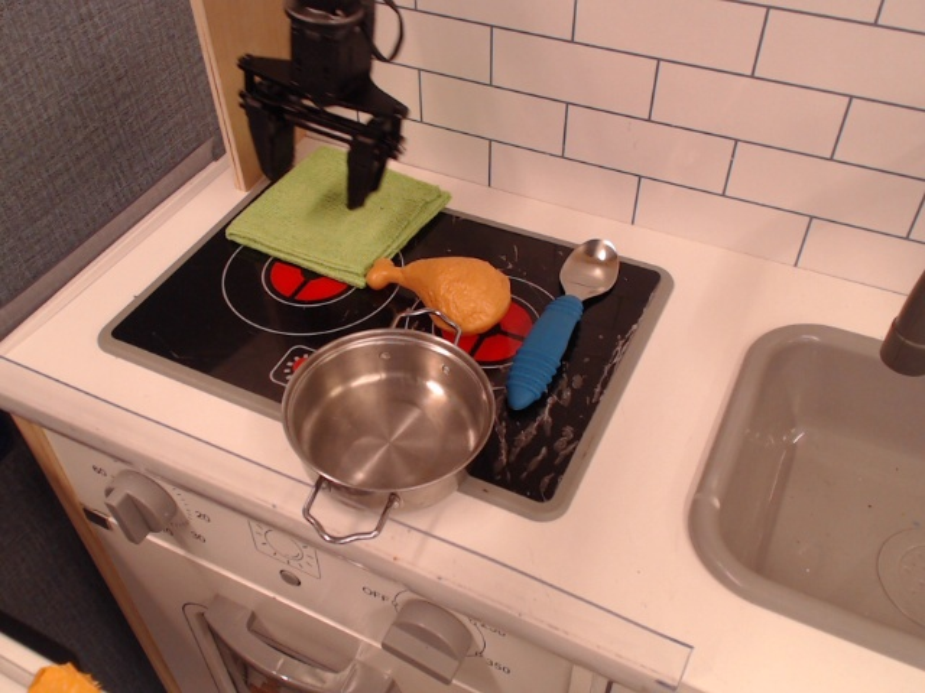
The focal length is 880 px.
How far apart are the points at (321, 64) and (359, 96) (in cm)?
2.7
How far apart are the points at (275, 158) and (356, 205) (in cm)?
5.7
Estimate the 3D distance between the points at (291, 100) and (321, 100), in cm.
3.6
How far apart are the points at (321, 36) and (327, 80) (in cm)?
2.3
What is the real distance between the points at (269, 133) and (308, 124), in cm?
2.4
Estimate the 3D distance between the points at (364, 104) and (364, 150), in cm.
2.4
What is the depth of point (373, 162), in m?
0.481
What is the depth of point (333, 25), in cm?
43.7
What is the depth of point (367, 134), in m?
0.475
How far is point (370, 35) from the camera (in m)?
0.481
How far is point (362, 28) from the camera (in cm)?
46.8
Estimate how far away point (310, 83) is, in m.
0.468
